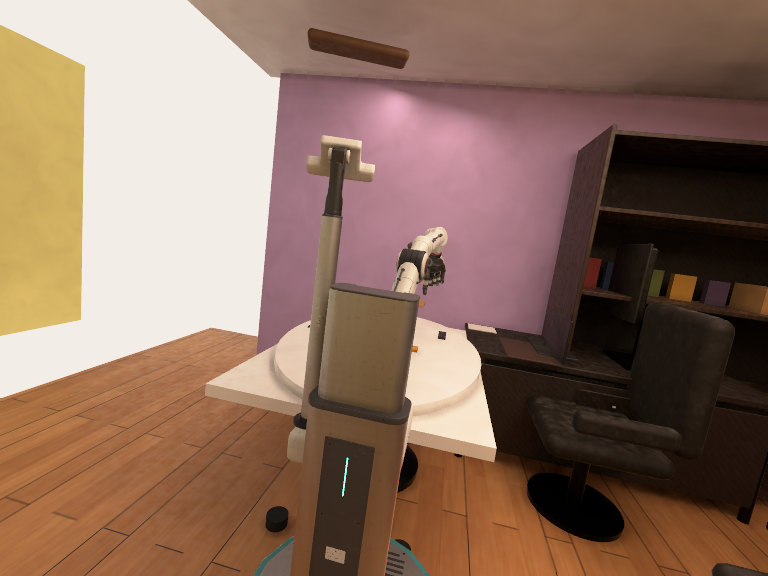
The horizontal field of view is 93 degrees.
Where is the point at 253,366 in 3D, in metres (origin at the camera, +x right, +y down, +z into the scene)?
(-0.587, 0.353, 1.628)

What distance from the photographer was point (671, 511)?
2155mm

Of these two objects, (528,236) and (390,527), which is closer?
(390,527)

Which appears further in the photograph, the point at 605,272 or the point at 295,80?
the point at 295,80

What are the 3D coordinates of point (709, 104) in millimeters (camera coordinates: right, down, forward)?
(2405, -1356, 2678)

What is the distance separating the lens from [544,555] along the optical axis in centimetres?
171.3

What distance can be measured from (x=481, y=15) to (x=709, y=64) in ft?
4.89

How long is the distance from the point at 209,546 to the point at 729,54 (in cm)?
375.8

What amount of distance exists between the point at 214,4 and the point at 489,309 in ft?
9.69

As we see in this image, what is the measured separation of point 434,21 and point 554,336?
2120 millimetres

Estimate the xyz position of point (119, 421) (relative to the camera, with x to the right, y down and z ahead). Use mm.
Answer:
(-1688, 852, 2312)

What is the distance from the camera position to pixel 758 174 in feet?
8.63

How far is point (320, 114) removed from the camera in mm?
3229

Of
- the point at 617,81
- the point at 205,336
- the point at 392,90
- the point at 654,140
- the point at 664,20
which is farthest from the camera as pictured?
the point at 205,336

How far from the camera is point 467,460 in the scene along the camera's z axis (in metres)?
2.40

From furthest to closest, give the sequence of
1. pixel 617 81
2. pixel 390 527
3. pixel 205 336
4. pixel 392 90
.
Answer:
1. pixel 205 336
2. pixel 392 90
3. pixel 617 81
4. pixel 390 527

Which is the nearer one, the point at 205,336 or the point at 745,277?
the point at 745,277

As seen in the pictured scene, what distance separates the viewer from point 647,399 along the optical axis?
197.3cm

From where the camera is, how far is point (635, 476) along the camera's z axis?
7.265ft

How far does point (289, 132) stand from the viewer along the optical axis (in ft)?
10.83

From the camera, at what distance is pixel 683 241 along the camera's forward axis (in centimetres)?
277.5

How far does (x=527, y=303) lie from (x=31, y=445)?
3417 millimetres

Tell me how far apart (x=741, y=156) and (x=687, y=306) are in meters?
1.03
